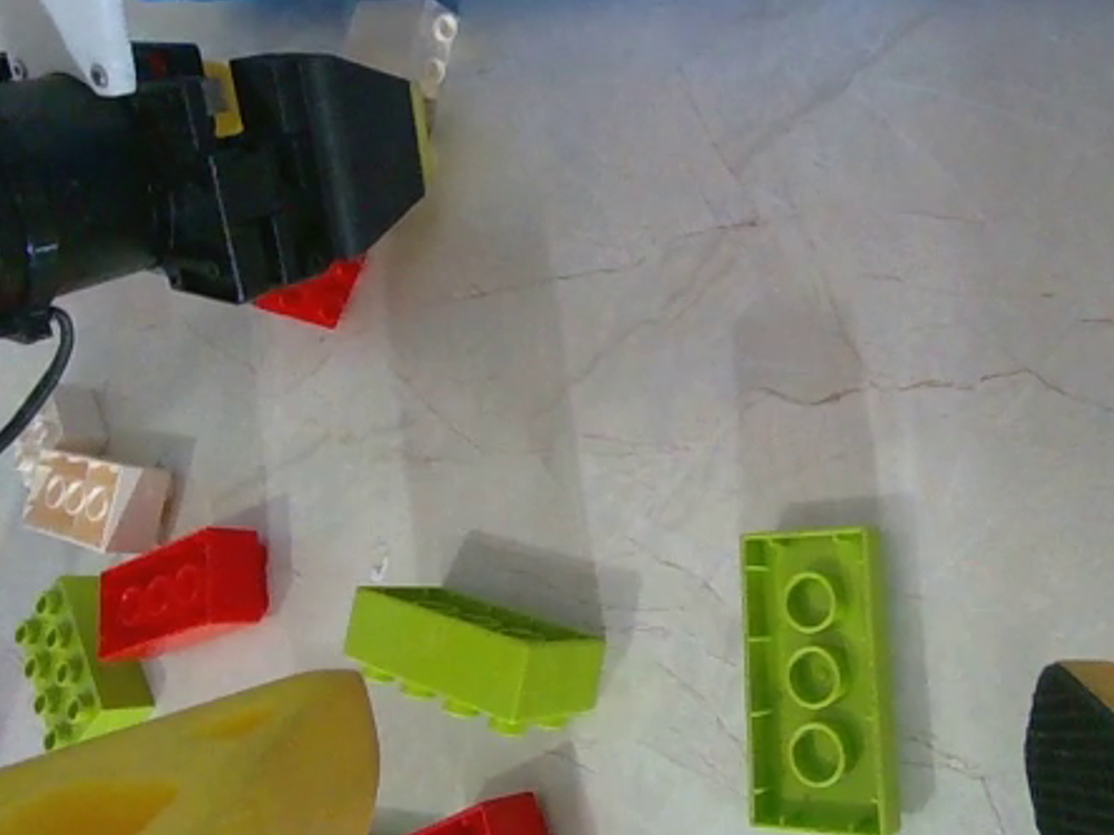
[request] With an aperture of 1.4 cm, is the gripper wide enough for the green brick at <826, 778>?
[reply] No.
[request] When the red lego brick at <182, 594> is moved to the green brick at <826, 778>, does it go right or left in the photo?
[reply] right
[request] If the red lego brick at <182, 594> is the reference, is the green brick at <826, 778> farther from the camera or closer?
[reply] closer
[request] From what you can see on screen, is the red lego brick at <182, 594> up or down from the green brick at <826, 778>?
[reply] up
